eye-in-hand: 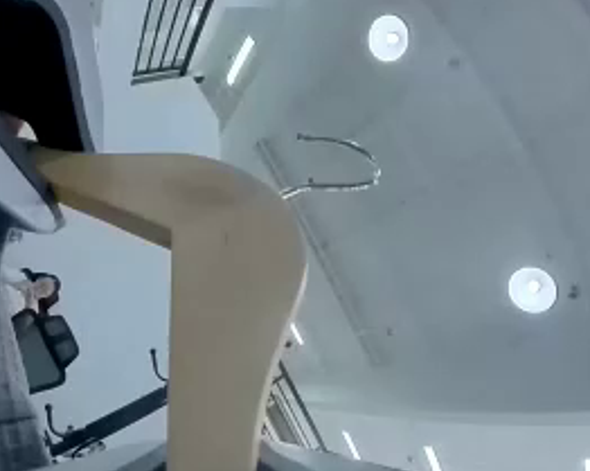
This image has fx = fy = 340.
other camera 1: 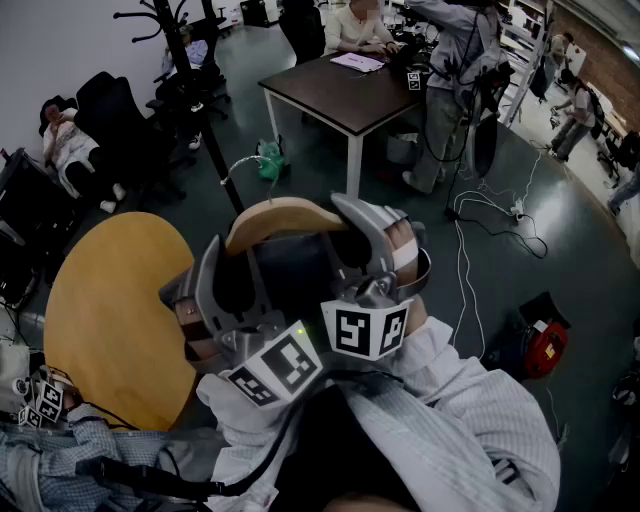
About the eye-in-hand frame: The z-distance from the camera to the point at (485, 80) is 4.0 metres.
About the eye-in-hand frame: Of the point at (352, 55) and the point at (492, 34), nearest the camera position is the point at (492, 34).
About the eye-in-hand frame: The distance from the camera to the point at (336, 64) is 4.9 metres.
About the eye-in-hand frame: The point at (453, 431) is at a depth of 5.0 metres.
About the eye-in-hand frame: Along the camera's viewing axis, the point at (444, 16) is 3.9 metres out.
